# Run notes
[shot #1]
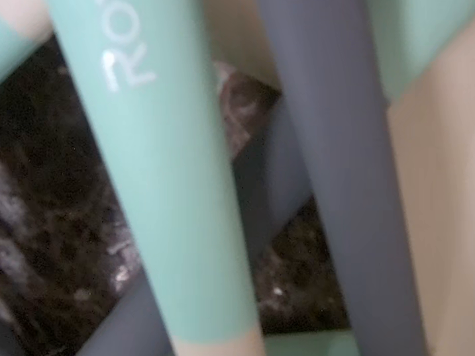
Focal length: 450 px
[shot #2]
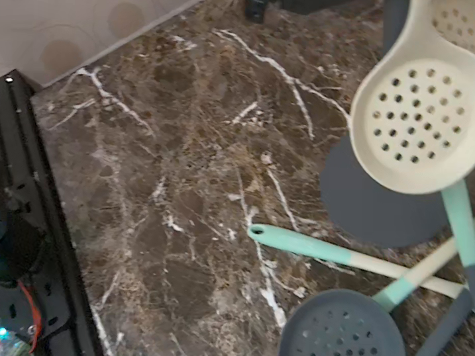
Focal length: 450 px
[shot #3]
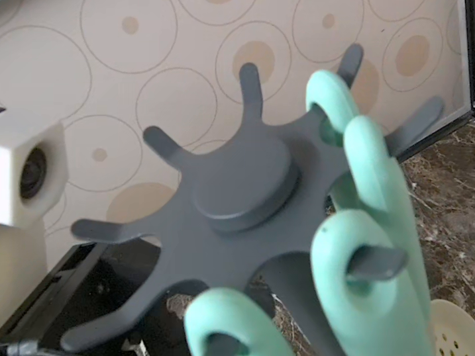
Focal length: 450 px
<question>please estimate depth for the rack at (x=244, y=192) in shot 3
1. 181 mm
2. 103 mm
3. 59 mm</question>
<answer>2.</answer>
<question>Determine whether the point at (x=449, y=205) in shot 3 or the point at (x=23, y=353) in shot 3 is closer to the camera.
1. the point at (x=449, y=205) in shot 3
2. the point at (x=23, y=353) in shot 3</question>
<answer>2.</answer>
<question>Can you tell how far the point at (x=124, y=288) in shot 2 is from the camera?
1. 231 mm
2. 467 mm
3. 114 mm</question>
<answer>2.</answer>
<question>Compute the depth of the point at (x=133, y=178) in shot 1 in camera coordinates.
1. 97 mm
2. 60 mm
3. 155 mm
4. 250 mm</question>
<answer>2.</answer>
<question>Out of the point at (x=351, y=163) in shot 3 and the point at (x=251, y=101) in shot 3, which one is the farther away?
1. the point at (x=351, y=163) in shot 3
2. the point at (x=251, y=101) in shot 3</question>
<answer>2.</answer>
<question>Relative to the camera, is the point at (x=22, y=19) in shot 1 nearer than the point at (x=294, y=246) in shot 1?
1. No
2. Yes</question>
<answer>2.</answer>
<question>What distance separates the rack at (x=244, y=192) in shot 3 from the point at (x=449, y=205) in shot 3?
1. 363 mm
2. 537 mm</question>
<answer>2.</answer>
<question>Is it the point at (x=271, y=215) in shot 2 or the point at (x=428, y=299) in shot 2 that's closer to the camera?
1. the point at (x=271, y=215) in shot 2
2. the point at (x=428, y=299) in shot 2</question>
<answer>2.</answer>
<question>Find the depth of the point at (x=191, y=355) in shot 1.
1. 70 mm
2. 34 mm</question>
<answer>1.</answer>
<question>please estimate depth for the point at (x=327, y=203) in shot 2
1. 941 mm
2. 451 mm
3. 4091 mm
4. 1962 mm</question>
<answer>2.</answer>
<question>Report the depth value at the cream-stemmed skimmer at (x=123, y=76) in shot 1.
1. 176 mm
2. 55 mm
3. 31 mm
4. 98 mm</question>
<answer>2.</answer>
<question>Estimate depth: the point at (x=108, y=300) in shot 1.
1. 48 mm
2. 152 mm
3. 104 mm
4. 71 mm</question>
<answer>3.</answer>
